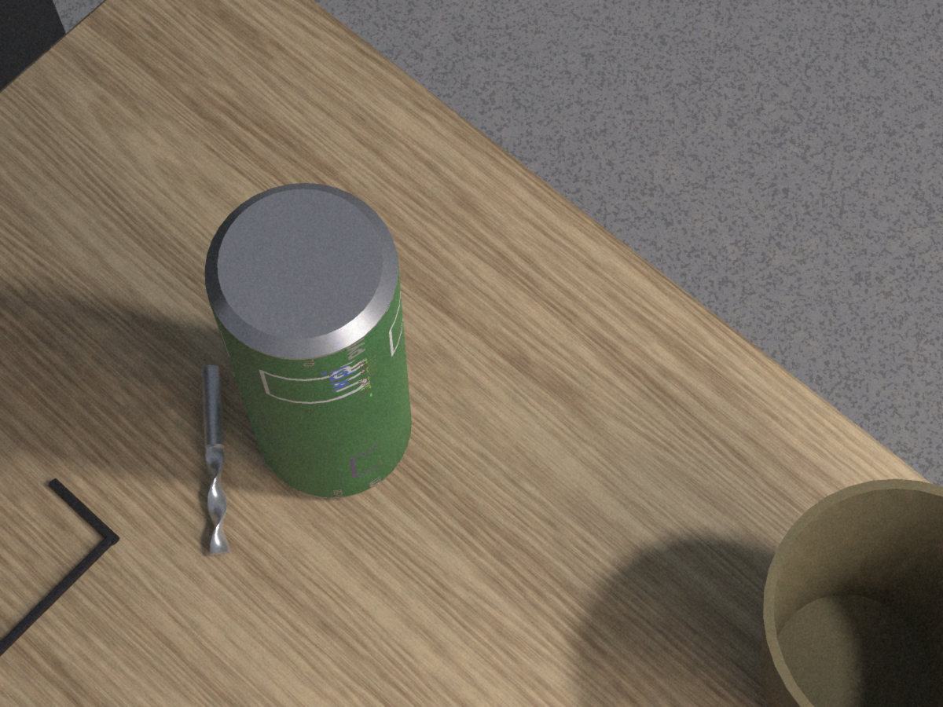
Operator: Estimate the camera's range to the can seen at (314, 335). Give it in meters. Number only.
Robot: 0.451
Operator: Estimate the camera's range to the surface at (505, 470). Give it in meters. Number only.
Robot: 0.578
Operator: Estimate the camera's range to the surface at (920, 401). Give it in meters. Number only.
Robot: 1.378
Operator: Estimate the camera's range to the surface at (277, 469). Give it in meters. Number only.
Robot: 0.561
